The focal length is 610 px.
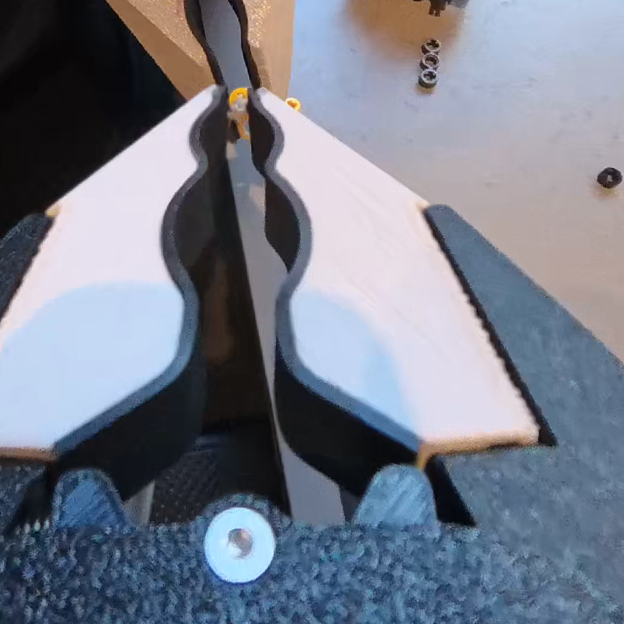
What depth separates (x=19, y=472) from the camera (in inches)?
2.52

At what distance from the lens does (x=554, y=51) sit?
25.0 centimetres

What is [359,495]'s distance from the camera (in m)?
0.085

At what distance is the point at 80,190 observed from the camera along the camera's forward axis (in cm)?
9.6

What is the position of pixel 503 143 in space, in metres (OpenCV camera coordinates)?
(0.075, -0.070, 0.240)

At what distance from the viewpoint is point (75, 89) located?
256 mm

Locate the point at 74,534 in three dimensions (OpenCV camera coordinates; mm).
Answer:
(-21, 18, 57)

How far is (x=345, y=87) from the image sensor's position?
9.39 inches

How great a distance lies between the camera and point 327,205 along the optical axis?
3.85 inches

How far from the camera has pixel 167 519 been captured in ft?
0.733

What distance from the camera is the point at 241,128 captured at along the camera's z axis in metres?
0.223

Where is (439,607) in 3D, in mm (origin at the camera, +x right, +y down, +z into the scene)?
(9, 22, 57)
